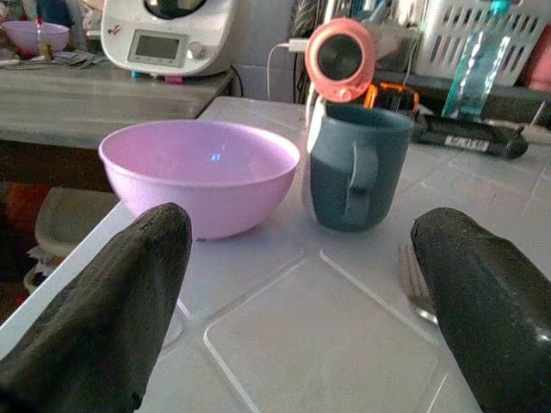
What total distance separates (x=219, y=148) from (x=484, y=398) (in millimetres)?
267

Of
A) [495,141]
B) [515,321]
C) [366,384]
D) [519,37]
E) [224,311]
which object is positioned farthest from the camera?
[519,37]

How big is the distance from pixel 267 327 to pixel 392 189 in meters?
0.143

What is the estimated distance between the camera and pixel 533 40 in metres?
0.667

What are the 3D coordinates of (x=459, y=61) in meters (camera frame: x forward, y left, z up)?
(0.675, -0.353, 0.272)

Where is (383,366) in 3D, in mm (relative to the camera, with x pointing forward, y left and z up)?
(173, -53, -81)

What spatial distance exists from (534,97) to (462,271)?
83.0 cm

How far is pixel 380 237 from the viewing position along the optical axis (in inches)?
11.24

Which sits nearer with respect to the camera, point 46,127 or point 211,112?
point 46,127

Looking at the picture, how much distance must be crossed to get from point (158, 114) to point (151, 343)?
1.689 ft

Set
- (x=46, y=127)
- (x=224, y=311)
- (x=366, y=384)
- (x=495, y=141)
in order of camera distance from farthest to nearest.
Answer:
(x=495, y=141)
(x=46, y=127)
(x=224, y=311)
(x=366, y=384)

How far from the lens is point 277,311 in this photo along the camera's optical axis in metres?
0.194

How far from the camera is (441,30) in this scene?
65.9cm

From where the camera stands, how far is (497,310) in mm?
65

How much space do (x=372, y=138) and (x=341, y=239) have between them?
3.30 inches

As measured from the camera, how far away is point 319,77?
678mm

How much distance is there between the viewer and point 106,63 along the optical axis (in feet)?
2.850

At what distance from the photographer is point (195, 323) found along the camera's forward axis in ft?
0.596

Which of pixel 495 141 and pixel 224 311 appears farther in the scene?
pixel 495 141

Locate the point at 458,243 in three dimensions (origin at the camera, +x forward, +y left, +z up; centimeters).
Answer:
(7.9, -4.1, -0.9)

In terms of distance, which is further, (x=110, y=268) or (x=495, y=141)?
(x=495, y=141)

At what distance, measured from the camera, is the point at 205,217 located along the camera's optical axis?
204mm

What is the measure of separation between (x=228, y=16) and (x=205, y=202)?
70.5 cm
